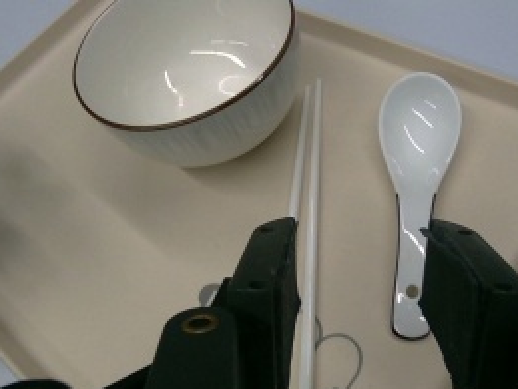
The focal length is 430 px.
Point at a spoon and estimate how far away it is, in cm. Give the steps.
Position in the image: (413, 170)
Edge pixels: (420, 72), (420, 338)
Span in pixels = 338 - 72 = 266 px
Real span: about 13.5 cm
Distance = focal length * real span / span in pixels = 430 * 13.5 / 266 = 21.8 cm
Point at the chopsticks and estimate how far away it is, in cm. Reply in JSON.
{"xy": [313, 202], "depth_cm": 22.9}
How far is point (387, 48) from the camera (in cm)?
26.0
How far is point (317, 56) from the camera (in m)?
0.277
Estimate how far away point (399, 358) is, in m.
0.190
